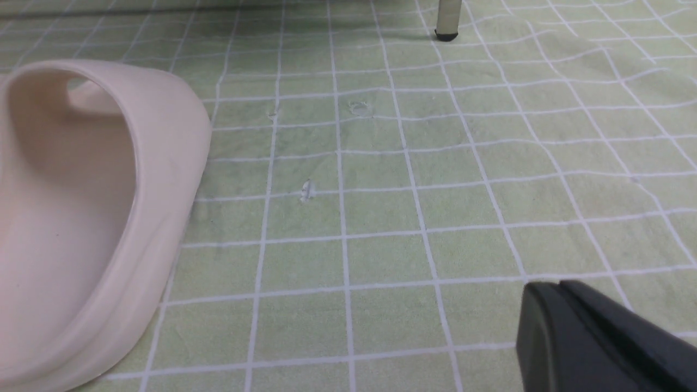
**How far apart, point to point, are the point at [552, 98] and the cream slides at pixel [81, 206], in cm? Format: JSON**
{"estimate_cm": 34.5}

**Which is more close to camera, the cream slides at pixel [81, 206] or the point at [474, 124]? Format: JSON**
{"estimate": "cream slides at pixel [81, 206]"}

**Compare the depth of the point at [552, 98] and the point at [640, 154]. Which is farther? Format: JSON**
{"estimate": "point at [552, 98]"}

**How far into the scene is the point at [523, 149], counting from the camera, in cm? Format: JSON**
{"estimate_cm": 34.8}

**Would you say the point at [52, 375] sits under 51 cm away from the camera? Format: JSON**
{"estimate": true}

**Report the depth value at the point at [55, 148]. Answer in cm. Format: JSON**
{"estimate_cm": 32.2}

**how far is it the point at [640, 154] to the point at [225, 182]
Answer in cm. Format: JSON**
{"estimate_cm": 28.5}

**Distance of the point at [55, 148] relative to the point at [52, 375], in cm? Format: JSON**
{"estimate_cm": 16.4}

